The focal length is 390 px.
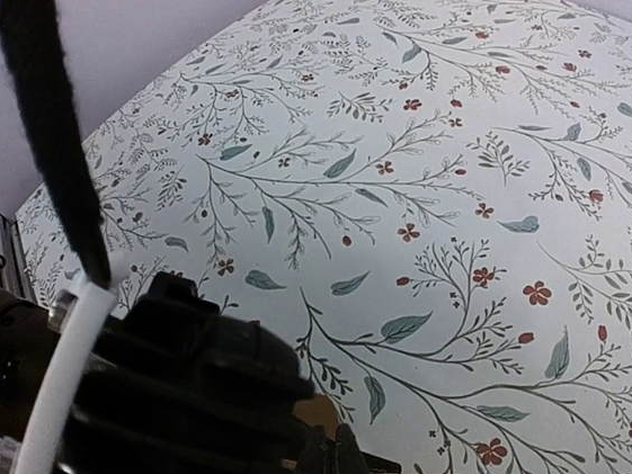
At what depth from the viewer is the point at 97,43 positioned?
46.1 centimetres

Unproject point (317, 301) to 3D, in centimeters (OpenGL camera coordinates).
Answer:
(0.1, -4.1, -24.2)

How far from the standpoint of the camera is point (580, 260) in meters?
0.203

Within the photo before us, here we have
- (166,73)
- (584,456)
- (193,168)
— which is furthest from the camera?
(166,73)

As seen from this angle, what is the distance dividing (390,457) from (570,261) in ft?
0.526

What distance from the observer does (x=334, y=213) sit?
277mm

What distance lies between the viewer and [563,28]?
1.108 ft

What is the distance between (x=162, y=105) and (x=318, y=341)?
386mm

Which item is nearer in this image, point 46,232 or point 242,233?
point 242,233

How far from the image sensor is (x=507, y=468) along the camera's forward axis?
0.155 meters

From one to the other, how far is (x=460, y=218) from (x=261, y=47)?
14.47 inches

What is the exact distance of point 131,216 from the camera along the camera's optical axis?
0.346m

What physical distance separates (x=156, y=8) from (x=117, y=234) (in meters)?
0.397

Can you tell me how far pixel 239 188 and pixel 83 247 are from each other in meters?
0.279

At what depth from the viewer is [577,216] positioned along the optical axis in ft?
0.718

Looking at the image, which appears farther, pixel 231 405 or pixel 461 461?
pixel 461 461

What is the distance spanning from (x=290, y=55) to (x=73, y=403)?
0.458 m

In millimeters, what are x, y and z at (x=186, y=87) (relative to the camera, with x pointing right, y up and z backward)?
(-171, 197, -462)

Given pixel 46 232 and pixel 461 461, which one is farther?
pixel 46 232

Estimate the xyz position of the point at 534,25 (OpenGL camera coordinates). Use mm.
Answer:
(254, 249, -352)

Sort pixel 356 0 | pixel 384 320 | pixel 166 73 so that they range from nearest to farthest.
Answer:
pixel 384 320
pixel 356 0
pixel 166 73

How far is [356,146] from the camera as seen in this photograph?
309 mm

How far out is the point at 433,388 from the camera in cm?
19.2
